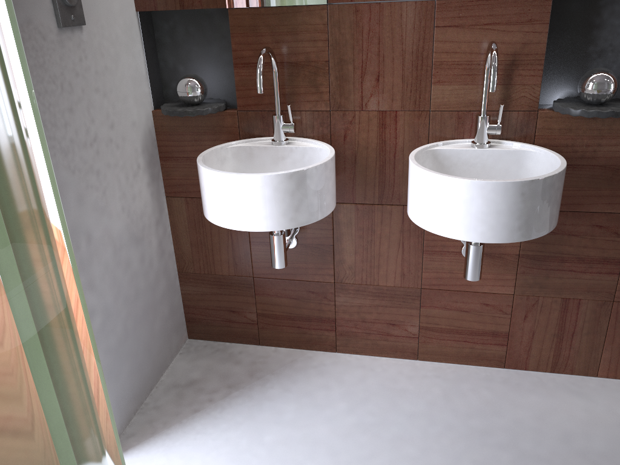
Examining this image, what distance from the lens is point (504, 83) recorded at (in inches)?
62.8

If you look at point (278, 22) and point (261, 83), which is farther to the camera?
point (278, 22)

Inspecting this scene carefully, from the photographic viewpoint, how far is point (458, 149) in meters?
1.62

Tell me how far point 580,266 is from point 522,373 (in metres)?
0.46

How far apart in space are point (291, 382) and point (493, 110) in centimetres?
117

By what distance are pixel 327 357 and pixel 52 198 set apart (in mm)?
1896

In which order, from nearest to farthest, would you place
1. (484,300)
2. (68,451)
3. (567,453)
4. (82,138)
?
(68,451) → (82,138) → (567,453) → (484,300)

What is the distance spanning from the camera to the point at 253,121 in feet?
5.92

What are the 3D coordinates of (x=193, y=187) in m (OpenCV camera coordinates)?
(-0.42, -0.16, 1.95)

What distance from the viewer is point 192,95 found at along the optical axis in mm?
1752

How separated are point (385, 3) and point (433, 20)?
0.48ft

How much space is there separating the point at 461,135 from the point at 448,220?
413 mm

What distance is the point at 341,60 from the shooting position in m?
1.66

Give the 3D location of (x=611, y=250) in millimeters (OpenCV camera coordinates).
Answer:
(973, 58, 1730)

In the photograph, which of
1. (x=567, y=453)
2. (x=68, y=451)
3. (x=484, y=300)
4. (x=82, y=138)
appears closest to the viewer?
(x=68, y=451)

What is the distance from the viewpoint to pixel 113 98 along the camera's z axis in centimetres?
164

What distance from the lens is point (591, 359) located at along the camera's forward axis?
6.25 ft

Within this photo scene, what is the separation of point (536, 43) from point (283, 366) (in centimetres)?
140

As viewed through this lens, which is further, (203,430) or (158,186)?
(158,186)

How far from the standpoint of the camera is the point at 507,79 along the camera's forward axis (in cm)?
159

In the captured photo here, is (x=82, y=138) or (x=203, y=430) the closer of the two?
(x=82, y=138)

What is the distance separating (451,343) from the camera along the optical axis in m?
2.00

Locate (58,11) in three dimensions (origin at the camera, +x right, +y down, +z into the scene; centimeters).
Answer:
(-64, -56, 136)
